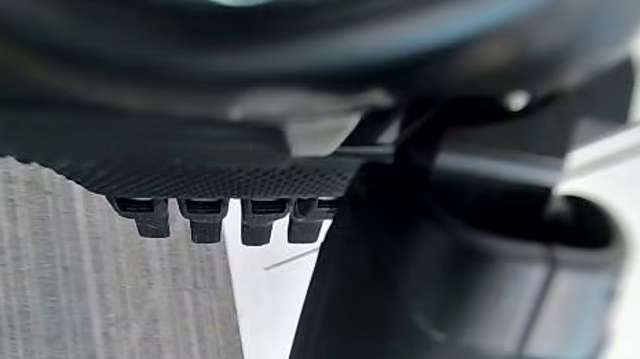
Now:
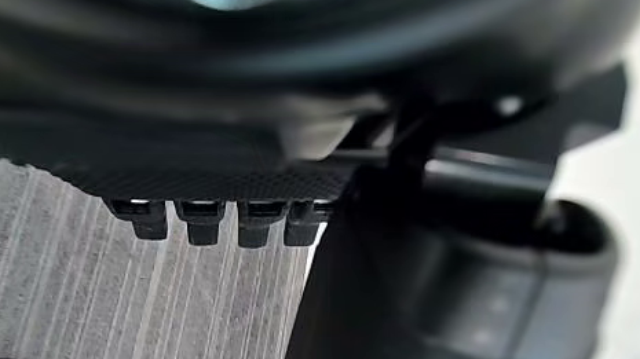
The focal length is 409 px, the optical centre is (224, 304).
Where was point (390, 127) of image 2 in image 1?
on the gripper
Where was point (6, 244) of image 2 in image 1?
out of view
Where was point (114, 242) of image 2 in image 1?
[28, 183]
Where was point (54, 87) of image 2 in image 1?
on the gripper
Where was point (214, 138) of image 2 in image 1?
on the gripper
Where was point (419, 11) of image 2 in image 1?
on the gripper
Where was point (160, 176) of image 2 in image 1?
on the gripper
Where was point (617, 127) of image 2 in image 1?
on the gripper
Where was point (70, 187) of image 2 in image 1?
out of view
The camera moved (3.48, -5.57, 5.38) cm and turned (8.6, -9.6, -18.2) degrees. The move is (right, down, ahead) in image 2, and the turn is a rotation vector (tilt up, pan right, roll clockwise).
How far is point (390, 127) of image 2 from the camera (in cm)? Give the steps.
Same point in image 1: it moves with the camera, so can't triangulate
Estimated depth ≈ 5.0 cm
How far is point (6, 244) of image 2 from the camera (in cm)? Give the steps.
Same point in image 1: out of view, so can't triangulate
Estimated depth ≈ 54.3 cm
